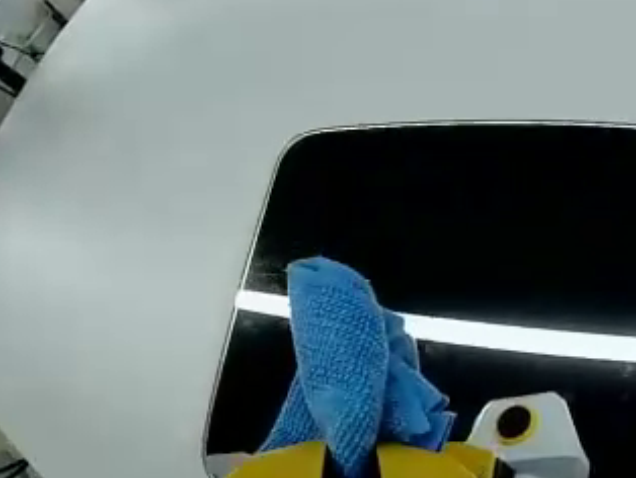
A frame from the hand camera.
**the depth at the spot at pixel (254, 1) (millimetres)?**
304 mm.

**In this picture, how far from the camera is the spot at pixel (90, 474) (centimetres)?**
18.1 cm.

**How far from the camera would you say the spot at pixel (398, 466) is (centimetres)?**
8.7 cm.

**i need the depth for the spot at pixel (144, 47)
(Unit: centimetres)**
36.0 cm.

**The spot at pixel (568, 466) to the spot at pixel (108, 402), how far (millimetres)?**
211 mm.

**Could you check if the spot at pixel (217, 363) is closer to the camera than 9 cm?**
Nope.

